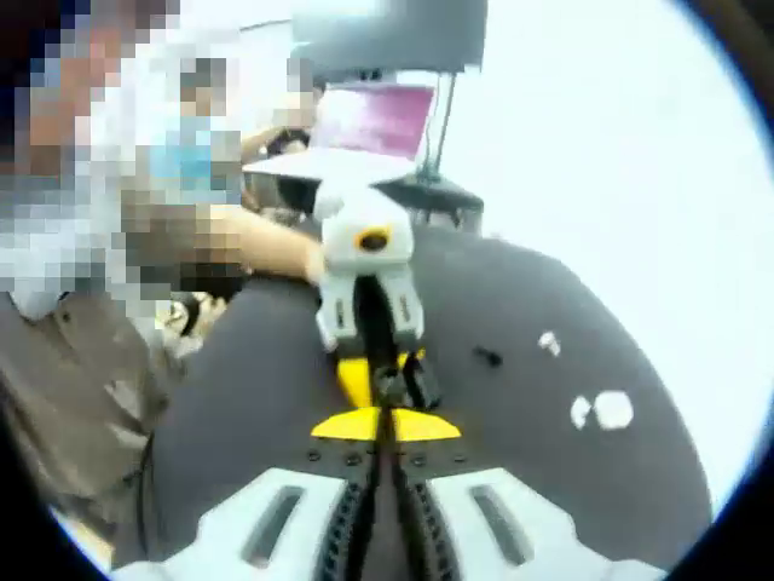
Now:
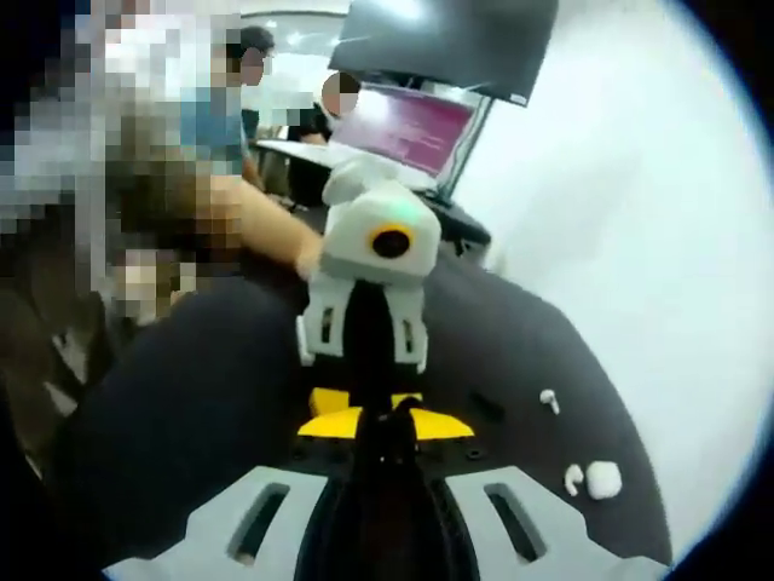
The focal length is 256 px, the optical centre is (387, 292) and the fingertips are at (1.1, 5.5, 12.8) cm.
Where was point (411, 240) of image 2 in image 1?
[388, 236]
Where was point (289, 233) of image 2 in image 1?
[292, 248]
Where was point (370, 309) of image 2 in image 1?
[372, 293]
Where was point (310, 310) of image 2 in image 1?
[325, 306]
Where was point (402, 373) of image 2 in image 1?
[404, 339]
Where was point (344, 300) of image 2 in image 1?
[349, 292]
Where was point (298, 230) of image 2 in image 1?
[299, 244]
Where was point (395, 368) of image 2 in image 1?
[398, 336]
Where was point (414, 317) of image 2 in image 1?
[407, 293]
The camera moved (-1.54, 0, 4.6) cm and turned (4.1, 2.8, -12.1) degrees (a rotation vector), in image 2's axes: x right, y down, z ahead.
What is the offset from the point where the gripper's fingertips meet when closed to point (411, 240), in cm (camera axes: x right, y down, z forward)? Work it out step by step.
Same point in image 1: (388, 236)
Lens distortion: small
With the camera's turn undone = (388, 236) rotated by (-4.1, -2.8, 12.1) degrees = (385, 255)
Shift in x = 385 - 411 = -26 px
Pixels from centre = 385 - 387 = -2 px
Depth = (focal length · move right - pixels from centre · move ahead) / shift = (256 · (-1.54) - (-2) · 4.6) / (-26) = (-394.24 - (-9.2)) / (-26) = -385.04 / (-26) = 14.8 cm
Right of the camera = (x - centre x) · depth / focal length = (411 - 387) · 14.8 / 256 = 1.4 cm
Down from the camera = (y - centre y) · depth / focal length = (240 - 292) · 14.8 / 256 = -3.0 cm
From the fingertips = (right, down, depth) - fingertips = (1.4, -3.0, 14.8) - (1.1, 5.5, 12.8) = (0.3, -8.5, 2.0) cm
Would closing now pinch that exact spot? no
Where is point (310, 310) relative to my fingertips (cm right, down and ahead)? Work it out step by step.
Same point in image 1: (325, 306)
Lens distortion: small
With the camera's turn undone = (325, 306) rotated by (-4.1, -2.8, 12.1) degrees = (308, 310)
Shift in x = 308 - 310 = -2 px, too small to triangulate
Estimated depth ≈ 15.8 cm
Right of the camera ≈ -4.9 cm
Down from the camera ≈ 1.2 cm
From the fingertips = (right, down, depth) - fingertips = (-4.9, 1.2, 15.8) - (1.1, 5.5, 12.8) = (-6.0, -4.3, 3.0) cm
Would closing now pinch that exact spot? no
